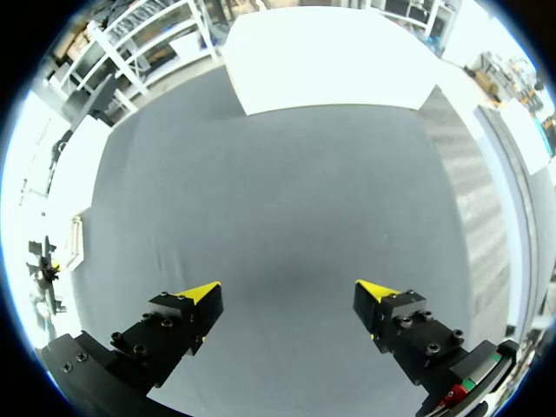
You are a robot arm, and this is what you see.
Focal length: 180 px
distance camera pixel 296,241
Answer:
That's 24.9 centimetres.
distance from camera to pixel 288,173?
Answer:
27.3 centimetres.
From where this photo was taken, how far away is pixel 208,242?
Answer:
Pixel 208,242 sits about 26.0 centimetres away.
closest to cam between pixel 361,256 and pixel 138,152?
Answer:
Pixel 361,256 sits closer.
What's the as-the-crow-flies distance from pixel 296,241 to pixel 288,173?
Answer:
I'd say 10.2 centimetres.
